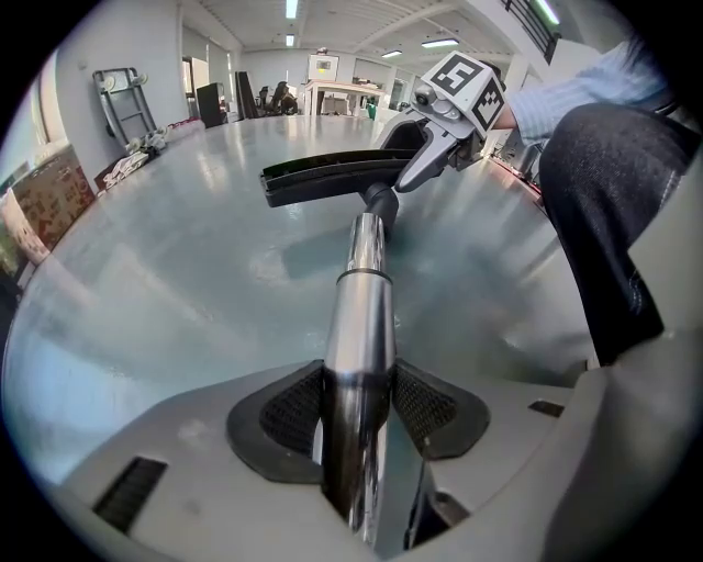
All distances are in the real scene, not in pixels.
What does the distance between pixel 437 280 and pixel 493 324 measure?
94 millimetres

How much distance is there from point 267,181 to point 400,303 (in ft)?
0.60

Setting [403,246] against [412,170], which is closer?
[412,170]

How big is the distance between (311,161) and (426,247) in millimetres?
186

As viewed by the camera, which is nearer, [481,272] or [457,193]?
[481,272]

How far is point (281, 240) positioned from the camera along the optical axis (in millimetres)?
194

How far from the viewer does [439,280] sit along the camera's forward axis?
0.637 ft

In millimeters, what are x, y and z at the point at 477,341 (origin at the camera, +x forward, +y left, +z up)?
(156, -138, -68)

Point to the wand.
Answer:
(363, 298)

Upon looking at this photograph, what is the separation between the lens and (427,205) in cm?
29.9

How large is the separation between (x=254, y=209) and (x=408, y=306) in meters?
0.26

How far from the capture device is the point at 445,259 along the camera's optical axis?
0.22 metres

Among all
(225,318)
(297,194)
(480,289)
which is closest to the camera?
(225,318)

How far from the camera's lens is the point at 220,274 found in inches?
6.17

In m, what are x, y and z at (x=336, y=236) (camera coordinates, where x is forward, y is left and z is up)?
(0.213, 0.023, 0.060)

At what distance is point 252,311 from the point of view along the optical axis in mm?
143

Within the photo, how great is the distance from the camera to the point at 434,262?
0.691ft

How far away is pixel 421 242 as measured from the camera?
0.760ft
